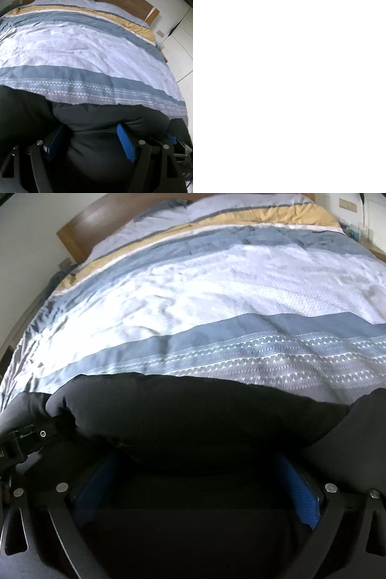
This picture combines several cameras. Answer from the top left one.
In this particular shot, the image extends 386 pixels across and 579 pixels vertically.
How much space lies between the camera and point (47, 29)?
0.26m

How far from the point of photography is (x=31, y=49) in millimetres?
196

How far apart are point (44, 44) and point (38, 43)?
2.8cm

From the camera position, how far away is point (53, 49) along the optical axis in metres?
0.22

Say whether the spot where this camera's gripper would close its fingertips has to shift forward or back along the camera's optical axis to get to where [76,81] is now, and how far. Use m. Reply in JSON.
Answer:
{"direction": "forward", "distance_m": 0.071}

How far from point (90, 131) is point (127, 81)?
19.6 cm

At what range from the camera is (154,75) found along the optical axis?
0.35 meters

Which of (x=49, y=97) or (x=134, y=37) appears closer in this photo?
(x=49, y=97)

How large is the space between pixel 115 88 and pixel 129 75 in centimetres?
8.7

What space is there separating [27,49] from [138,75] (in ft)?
1.24

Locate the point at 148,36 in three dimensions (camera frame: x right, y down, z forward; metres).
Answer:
(0.576, -0.659, 0.709)

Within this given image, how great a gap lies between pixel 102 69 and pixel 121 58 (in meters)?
0.11

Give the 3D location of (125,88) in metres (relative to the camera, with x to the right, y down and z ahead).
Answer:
(0.081, -0.023, 0.244)

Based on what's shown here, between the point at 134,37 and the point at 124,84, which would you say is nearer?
the point at 124,84

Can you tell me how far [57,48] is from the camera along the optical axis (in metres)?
0.23

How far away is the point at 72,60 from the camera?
0.23m

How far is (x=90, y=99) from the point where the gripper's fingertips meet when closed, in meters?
0.07

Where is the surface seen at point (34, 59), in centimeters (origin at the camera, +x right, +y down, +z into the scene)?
(-16.2, -10.0, 18.6)

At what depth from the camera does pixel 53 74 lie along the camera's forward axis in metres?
0.19

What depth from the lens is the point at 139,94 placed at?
25.2 centimetres

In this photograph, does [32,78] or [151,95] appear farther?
[151,95]

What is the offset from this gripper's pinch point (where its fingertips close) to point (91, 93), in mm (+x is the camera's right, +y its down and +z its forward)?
(-3, -48, 72)

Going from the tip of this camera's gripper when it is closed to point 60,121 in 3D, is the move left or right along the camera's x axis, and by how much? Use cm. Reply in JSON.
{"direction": "left", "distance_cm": 4.3}

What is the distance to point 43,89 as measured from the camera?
16.5cm

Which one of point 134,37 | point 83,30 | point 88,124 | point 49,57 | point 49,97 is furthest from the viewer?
point 134,37

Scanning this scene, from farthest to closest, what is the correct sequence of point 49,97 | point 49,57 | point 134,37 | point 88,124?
point 134,37 → point 49,57 → point 49,97 → point 88,124

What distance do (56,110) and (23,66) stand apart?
0.547ft
